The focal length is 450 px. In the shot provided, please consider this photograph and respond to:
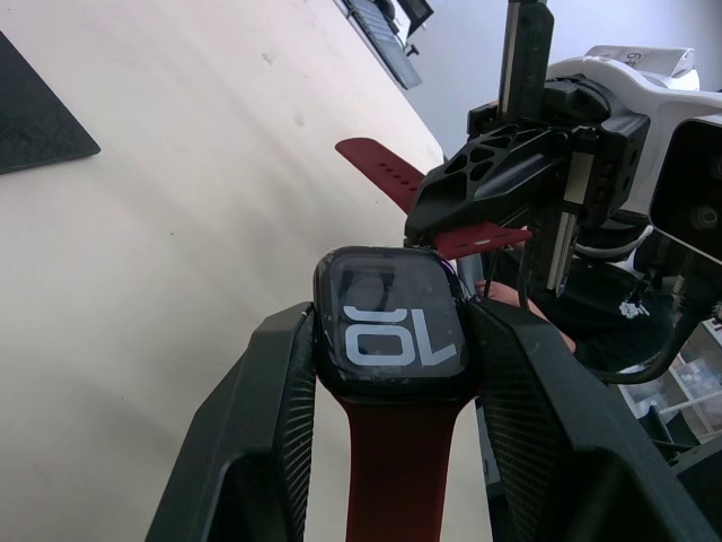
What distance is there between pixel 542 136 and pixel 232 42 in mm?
214

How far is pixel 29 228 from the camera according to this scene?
0.122m

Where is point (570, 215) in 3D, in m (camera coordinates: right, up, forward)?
(0.076, 0.021, 0.155)

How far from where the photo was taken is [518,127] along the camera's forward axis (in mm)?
151

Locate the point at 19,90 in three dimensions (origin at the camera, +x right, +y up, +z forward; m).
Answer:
(-0.105, 0.058, 0.138)

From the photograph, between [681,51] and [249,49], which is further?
[249,49]

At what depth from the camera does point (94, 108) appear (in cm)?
16.0

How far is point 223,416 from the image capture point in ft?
0.207

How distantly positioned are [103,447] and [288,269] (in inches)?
4.36

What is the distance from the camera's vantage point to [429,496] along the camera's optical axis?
0.091 metres

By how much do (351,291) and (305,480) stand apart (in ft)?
0.130

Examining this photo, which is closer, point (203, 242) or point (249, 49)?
point (203, 242)

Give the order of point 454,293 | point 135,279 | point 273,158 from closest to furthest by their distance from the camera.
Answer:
point 454,293 → point 135,279 → point 273,158

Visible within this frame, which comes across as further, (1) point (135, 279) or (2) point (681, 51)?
(2) point (681, 51)

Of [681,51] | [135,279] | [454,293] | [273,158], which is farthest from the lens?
[273,158]

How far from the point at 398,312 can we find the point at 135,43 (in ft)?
0.610

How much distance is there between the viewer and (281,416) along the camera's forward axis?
64 millimetres

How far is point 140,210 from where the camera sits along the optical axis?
155 millimetres

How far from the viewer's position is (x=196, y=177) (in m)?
0.187

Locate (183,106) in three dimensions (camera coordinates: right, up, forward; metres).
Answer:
(-0.079, 0.078, 0.203)

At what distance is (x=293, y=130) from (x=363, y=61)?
0.348m

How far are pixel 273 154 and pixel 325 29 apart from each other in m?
0.314

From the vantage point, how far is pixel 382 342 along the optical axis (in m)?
0.090
